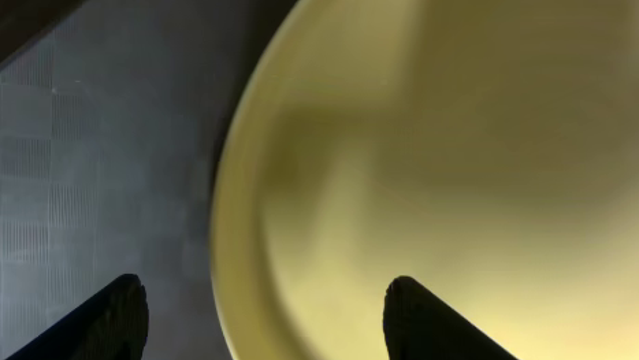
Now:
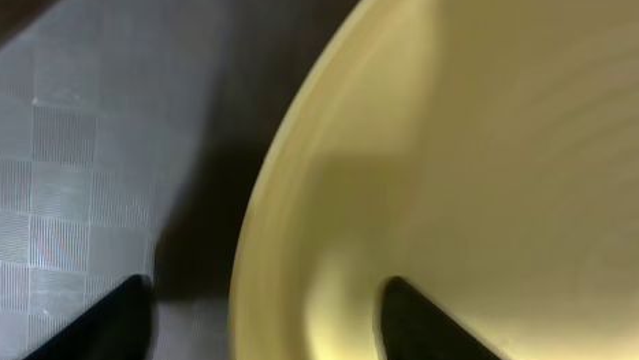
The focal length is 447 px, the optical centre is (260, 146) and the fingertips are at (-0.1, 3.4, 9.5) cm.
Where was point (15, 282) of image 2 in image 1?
[37, 239]
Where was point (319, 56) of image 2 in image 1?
[276, 31]
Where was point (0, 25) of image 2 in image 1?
[28, 33]
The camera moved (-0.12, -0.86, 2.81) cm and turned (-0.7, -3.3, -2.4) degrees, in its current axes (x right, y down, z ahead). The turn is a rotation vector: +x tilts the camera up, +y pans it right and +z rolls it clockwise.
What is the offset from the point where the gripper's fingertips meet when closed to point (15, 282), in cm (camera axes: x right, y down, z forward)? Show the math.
Match in image 1: (37, 239)
Lens distortion: small
Without the rotation = (37, 239) rotated by (0.7, 3.3, 2.4) degrees = (65, 222)
Disparity in y = 222 − 282 = -60 px
Pixels from centre = 222 − 146 = 76 px
Depth = (focal length × move down − pixels from centre × move ahead) / disparity = (447 × (-0.86) − 76 × 2.81) / (-60) = (-384.42 − 213.56) / (-60) = -597.98 / (-60) = 10.0 cm
Right of the camera = (x − centre x) × depth / focal length = (15 − 260) × 10.0 / 447 = -5.5 cm
Down from the camera = (y − centre y) × depth / focal length = (282 − 146) × 10.0 / 447 = 3.0 cm
From the fingertips = (right, down, depth) − fingertips = (-5.5, 3.0, 10.0) − (-0.1, 3.4, 9.5) = (-5.4, -0.4, 0.5) cm
Between the fingers? no
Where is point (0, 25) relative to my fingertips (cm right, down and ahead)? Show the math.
Match in image 1: (28, 33)
Lens distortion: small
Without the rotation = (28, 33) rotated by (0.7, 3.3, 2.4) degrees = (64, 21)
Disparity in x = 64 − 0 = 64 px
Pixels from centre = 64 − 260 = -196 px
Depth = (focal length × move right − pixels from centre × move ahead) / disparity = (447 × (-0.12) − (-196) × 2.81) / 64 = (-53.64 − (-550.76)) / 64 = 497.12 / 64 = 7.8 cm
Right of the camera = (x − centre x) × depth / focal length = (0 − 260) × 7.8 / 447 = -4.5 cm
Down from the camera = (y − centre y) × depth / focal length = (25 − 146) × 7.8 / 447 = -2.1 cm
From the fingertips = (right, down, depth) − fingertips = (-4.5, -2.1, 7.8) − (-0.1, 3.4, 9.5) = (-4.4, -5.5, -1.7) cm
Between the fingers? no
